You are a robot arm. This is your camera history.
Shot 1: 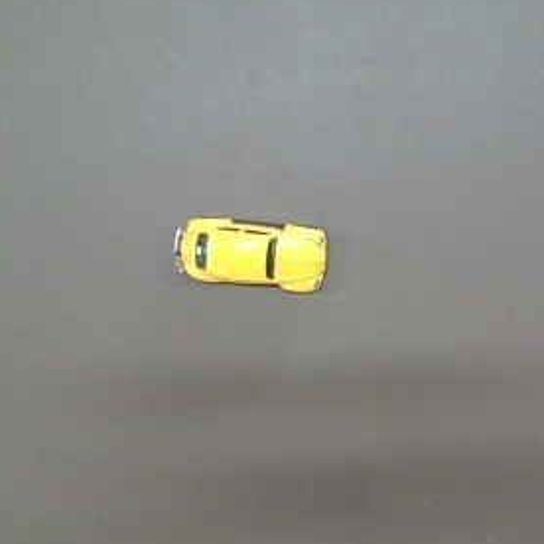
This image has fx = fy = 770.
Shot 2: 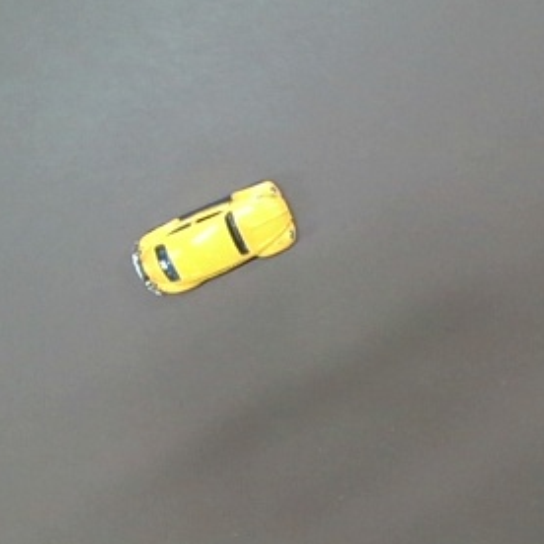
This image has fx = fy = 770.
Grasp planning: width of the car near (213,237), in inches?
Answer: 1.8
